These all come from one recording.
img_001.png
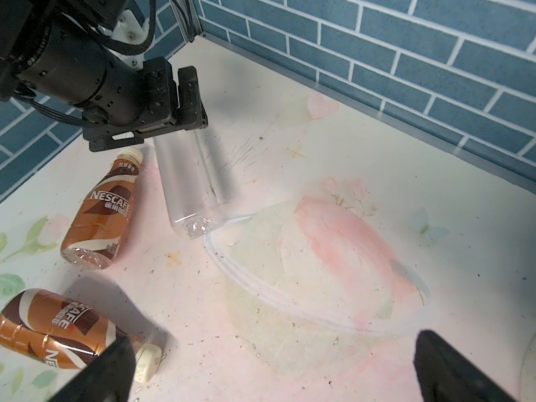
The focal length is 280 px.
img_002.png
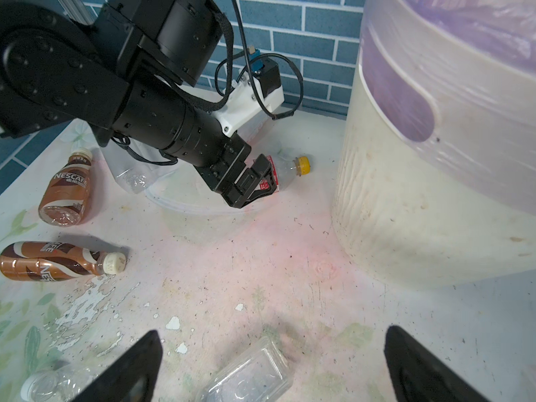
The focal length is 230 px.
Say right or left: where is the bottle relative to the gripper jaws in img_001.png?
left
